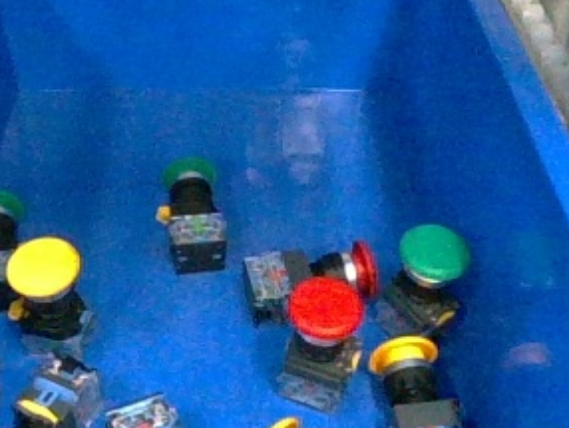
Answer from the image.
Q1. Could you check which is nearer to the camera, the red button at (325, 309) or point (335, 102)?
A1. The red button at (325, 309)

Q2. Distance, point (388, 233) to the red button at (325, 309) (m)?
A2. 0.162 m

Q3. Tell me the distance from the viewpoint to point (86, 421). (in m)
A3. 0.424 m

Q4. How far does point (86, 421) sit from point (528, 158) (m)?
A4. 0.264 m

